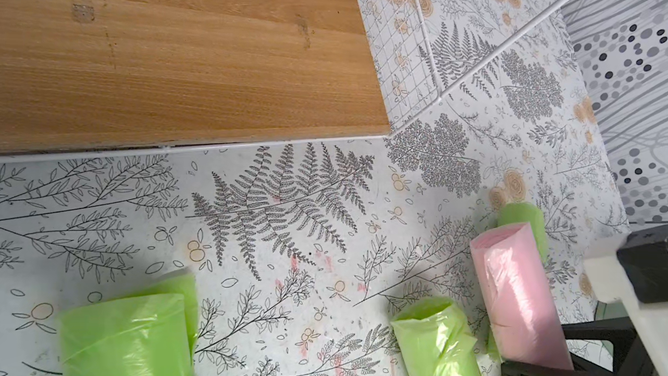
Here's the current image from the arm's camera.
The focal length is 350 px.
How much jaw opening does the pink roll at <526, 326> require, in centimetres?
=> 4.9 centimetres
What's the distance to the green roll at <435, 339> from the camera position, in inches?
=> 10.3 inches
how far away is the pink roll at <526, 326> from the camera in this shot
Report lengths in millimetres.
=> 263 millimetres
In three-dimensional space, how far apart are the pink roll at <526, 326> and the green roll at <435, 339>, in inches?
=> 2.7 inches
